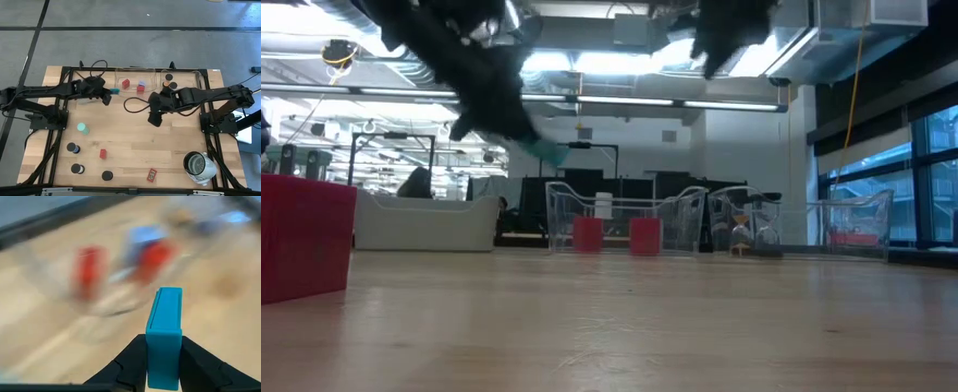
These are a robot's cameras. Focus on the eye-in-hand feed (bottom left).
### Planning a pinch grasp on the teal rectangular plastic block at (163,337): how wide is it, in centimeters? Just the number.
1.6

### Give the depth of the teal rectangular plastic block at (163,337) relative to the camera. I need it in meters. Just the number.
0.088

